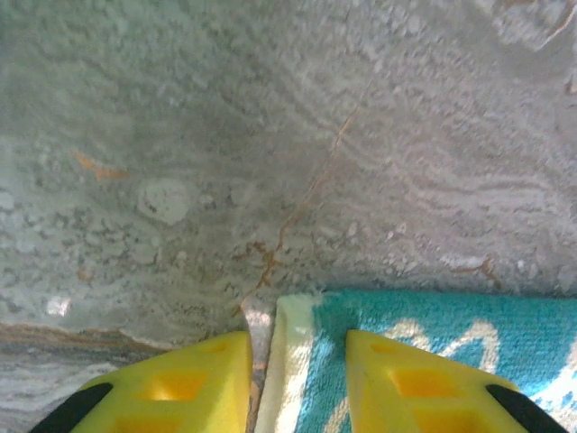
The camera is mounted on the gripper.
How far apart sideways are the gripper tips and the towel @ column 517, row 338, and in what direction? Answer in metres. 0.065 m right
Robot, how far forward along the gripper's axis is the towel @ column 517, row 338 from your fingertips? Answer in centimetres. approximately 1.0 cm
